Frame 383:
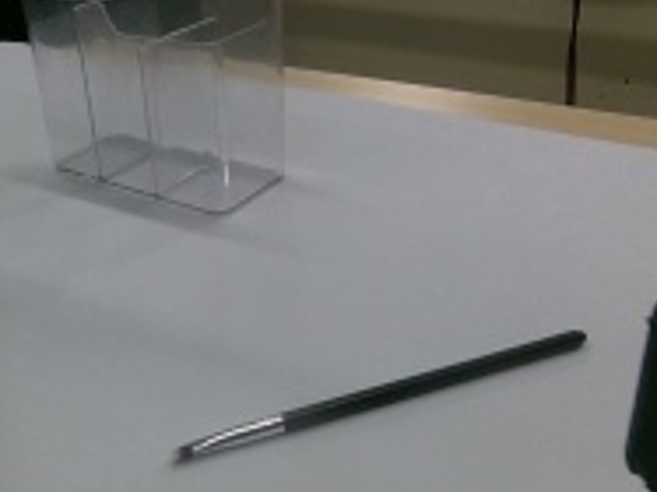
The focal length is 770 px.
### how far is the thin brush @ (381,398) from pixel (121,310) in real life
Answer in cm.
11.3 cm

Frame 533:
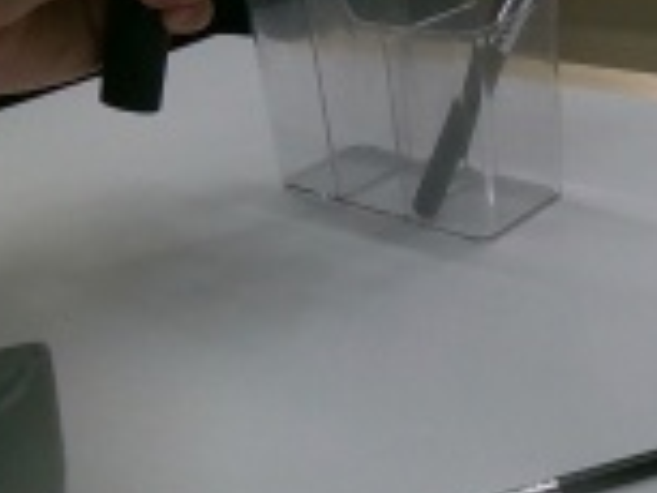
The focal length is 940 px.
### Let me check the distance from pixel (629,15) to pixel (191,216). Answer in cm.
138.6 cm

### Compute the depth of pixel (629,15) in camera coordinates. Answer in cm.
163.1 cm

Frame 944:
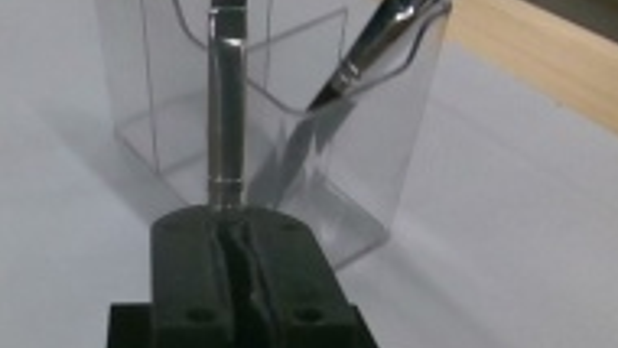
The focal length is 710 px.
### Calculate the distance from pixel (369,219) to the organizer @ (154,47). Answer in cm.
9.9 cm

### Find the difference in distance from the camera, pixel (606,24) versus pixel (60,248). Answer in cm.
144.1 cm

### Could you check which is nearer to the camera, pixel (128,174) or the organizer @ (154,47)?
the organizer @ (154,47)

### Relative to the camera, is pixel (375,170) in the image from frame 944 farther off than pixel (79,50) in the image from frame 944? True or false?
false

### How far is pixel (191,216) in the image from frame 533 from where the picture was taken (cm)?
44.4 cm

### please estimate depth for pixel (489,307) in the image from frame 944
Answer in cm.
26.8 cm

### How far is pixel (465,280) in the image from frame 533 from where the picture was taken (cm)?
35.1 cm

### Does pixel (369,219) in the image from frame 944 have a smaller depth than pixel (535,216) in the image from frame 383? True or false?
true

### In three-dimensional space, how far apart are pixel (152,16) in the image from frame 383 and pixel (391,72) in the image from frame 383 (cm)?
133.8 cm

